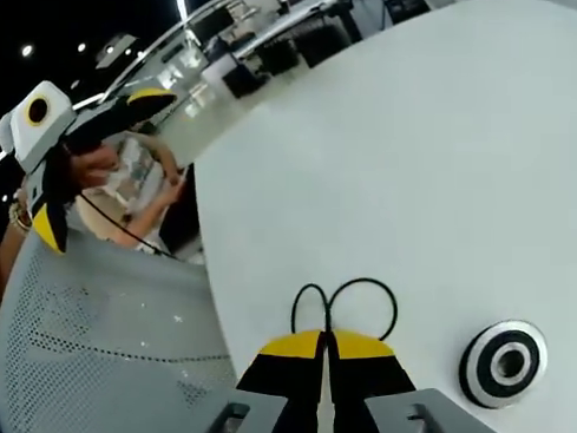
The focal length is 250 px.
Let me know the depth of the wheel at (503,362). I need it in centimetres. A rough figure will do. about 6 centimetres
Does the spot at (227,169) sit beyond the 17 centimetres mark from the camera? yes
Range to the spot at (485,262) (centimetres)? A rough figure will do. about 11 centimetres
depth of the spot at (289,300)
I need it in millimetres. about 167 millimetres
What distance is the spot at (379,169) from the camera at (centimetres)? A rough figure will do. about 19 centimetres
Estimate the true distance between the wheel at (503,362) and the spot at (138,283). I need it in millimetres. about 261 millimetres
